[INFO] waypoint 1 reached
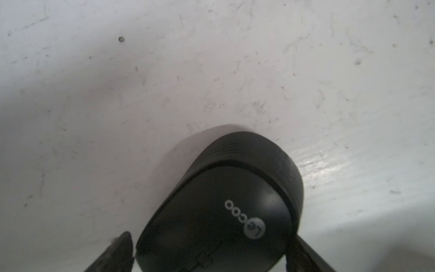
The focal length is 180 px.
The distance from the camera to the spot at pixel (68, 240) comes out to 109 mm.
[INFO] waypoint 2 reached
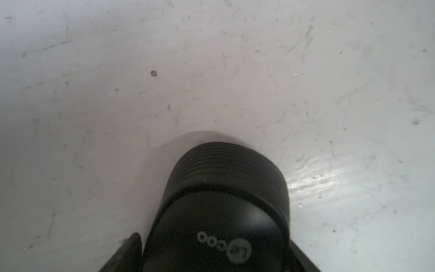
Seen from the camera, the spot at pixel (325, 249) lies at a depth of 98 mm.
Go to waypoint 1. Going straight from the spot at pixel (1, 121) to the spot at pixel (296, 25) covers 185 mm.
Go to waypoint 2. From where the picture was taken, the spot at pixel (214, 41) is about 90 mm away.
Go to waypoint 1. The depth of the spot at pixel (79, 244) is 109 mm.
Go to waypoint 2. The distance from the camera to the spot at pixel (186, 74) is 91 mm.
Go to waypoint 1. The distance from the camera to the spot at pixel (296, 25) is 100 mm.
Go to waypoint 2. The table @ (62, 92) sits 90 mm from the camera.
